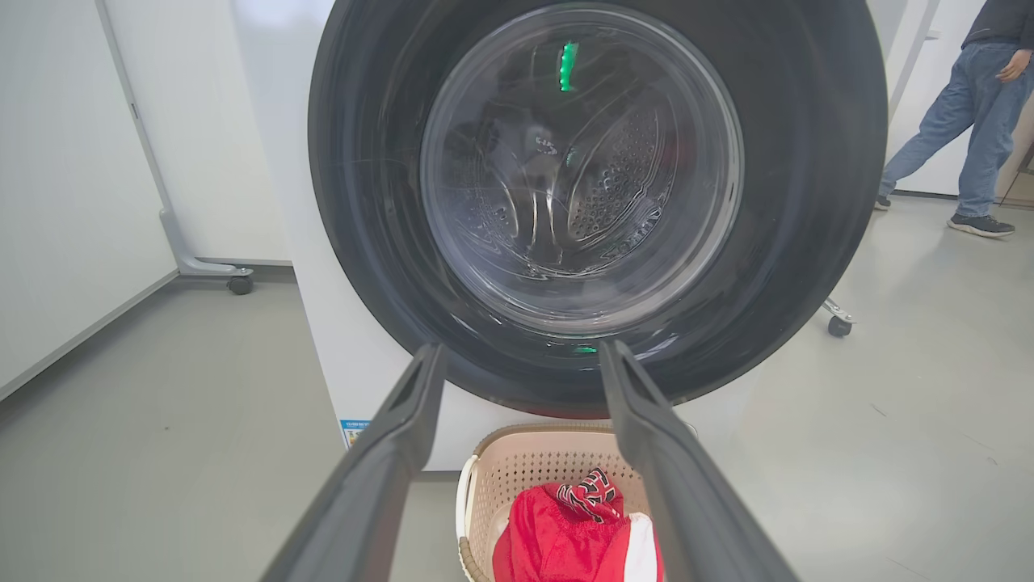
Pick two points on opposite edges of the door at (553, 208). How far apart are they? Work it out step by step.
Real span ≈ 48.8 cm
Edge pixels: (319, 208), (872, 208)
Span in pixels = 872 − 319 = 553 px
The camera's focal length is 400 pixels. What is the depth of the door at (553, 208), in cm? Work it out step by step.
Depth = focal length × real span / span in pixels = 400 × 48.8 / 553 = 35.3 cm
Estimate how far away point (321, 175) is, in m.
0.366
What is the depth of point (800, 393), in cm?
87.0
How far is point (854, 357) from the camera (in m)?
1.004
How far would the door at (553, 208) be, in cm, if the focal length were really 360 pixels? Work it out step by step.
Depth = focal length × real span / span in pixels = 360 × 48.8 / 553 = 31.8 cm
